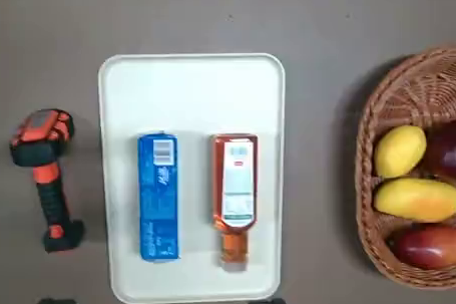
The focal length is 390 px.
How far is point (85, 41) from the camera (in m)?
0.54
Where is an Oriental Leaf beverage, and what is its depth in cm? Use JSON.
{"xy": [234, 198], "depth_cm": 53.1}
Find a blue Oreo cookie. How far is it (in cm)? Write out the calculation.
Location: (158, 194)
Opposite edges: (157, 133), (159, 261)
Span in pixels = sqrt((159 - 157)**2 + (261 - 133)**2) = 128 px
Physical span ~ 17.8 cm
Distance from the camera = focal length * physical span / span in pixels = 390 * 17.8 / 128 = 54.2 cm
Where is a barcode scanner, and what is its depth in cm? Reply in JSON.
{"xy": [47, 174], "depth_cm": 49.1}
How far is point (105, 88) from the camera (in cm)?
55.2
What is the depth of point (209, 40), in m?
0.55
